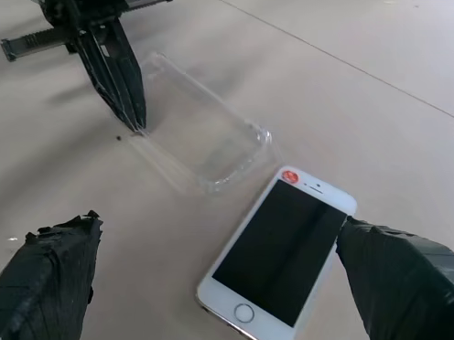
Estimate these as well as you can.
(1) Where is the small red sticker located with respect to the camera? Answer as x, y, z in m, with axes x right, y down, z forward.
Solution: (0.074, -0.020, 0.244)
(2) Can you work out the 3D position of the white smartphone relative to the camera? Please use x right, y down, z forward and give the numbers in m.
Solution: (0.044, 0.044, 0.198)
